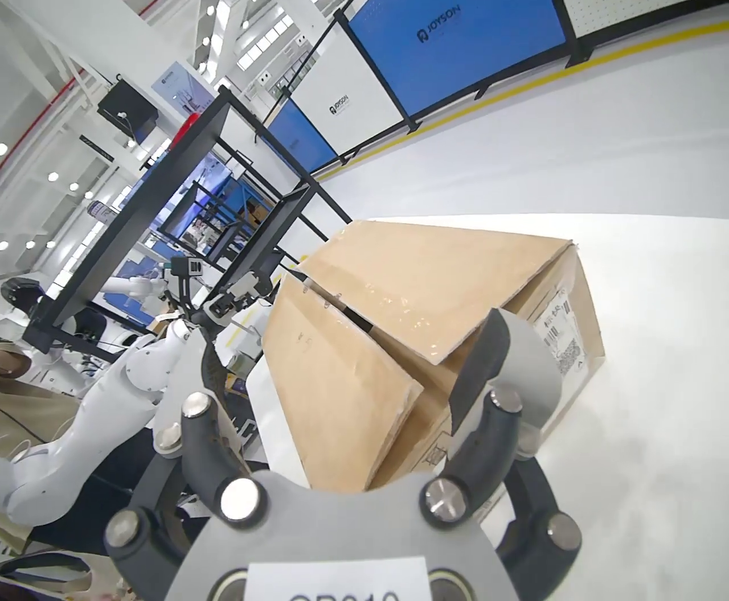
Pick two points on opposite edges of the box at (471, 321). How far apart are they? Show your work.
Real span ≈ 29.8 cm
Edges: (274, 382), (588, 286)
Span in the image = sqrt((588 - 274)^2 + (382 - 286)^2) = 328 px
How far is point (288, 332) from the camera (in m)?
0.329
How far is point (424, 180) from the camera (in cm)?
205.8
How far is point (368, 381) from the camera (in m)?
0.183
